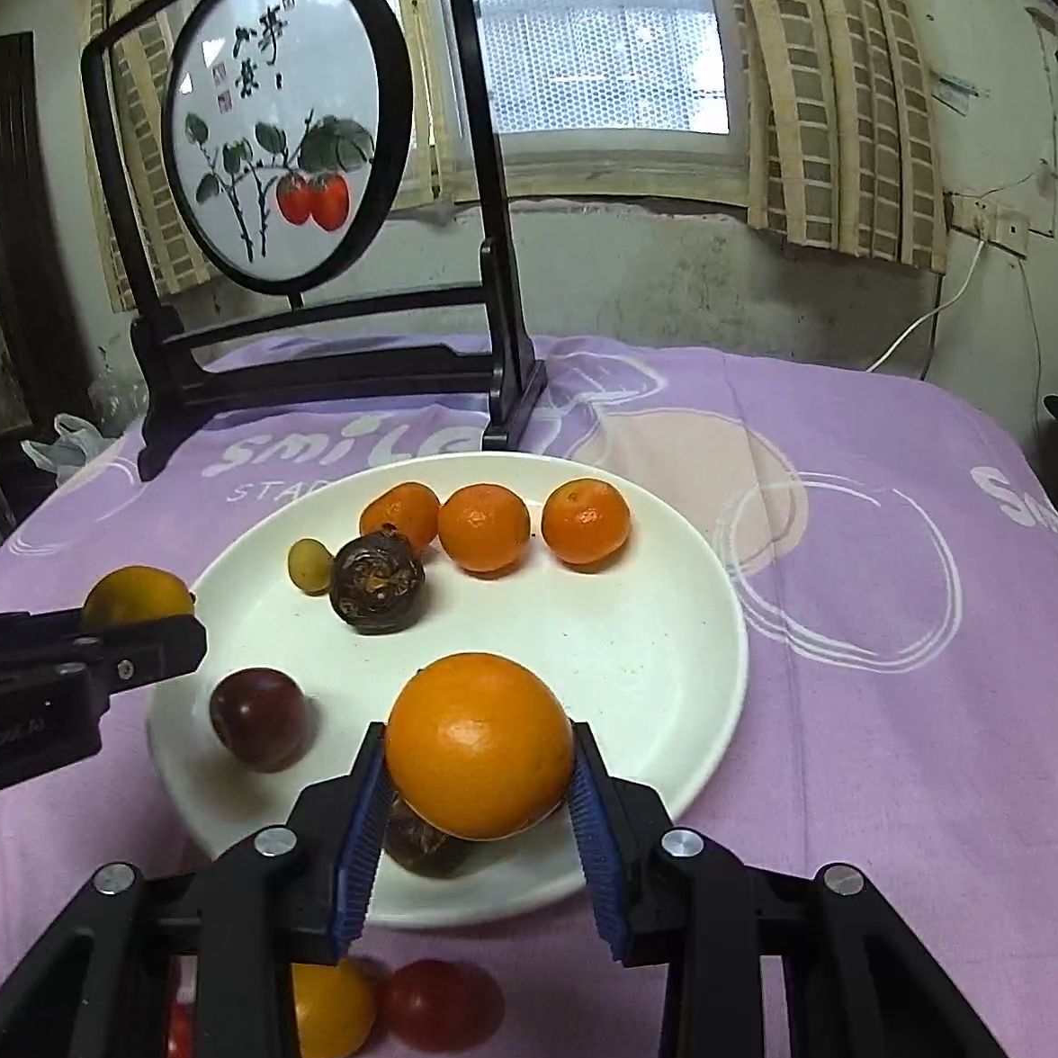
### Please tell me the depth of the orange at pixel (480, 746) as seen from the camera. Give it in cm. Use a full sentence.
In this image, the depth of the orange at pixel (480, 746) is roughly 9.5 cm.

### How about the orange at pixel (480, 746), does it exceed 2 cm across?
Yes

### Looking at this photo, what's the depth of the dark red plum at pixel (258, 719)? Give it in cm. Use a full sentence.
The z-distance from the camera to the dark red plum at pixel (258, 719) is 18.9 cm.

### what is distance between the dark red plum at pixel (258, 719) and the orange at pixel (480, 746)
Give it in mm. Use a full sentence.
As the crow flies, the dark red plum at pixel (258, 719) to the orange at pixel (480, 746) is 126 mm.

